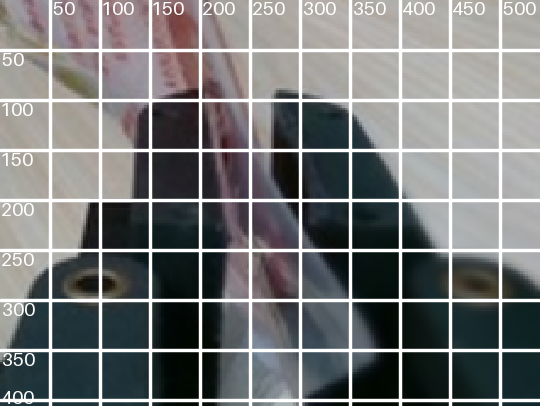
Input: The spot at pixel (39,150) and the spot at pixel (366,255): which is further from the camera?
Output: spot at pixel (39,150)
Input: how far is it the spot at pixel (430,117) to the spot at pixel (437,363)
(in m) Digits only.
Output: 0.302
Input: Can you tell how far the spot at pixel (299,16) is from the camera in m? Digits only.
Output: 0.422
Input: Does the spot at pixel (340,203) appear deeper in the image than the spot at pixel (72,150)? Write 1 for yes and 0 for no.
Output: 0
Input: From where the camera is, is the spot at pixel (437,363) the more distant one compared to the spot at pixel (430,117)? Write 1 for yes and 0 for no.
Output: 0
